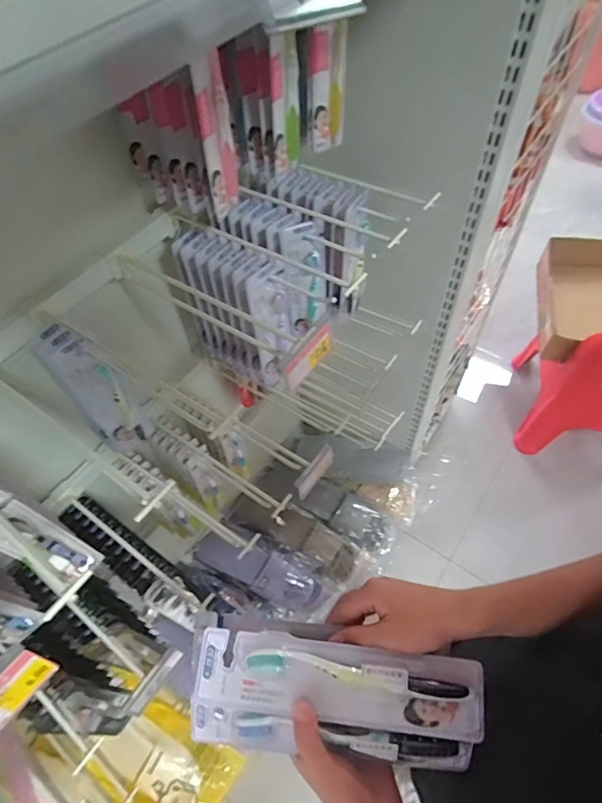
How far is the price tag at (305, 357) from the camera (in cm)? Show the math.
Edges: (331, 330), (287, 383)
Physical size: about 6.9 cm
Size in pixels = sqrt((331 - 287)^2 + (383 - 330)^2) = 69 px
Focal length: about 470 px
Distance from the camera = focal length * physical size / size in pixels = 470 * 6.9 / 69 = 47.0 cm
